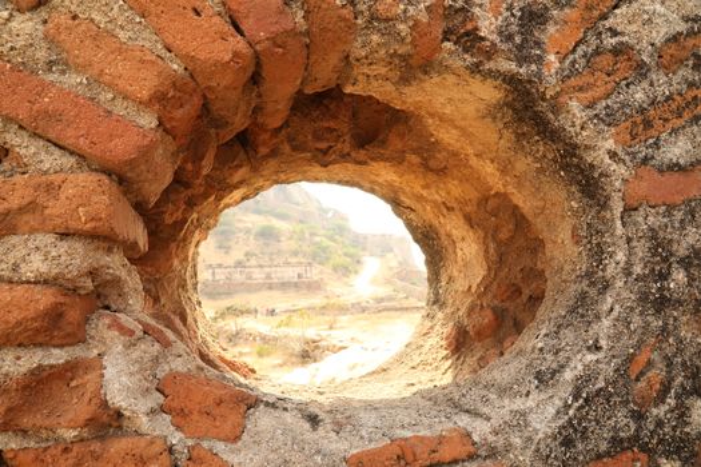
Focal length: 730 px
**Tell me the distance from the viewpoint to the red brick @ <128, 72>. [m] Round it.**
That's 0.70 m.

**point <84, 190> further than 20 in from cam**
yes

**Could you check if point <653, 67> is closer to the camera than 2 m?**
yes

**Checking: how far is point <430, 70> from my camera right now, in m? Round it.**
0.75 m.

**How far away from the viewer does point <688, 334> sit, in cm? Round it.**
73 cm from the camera.

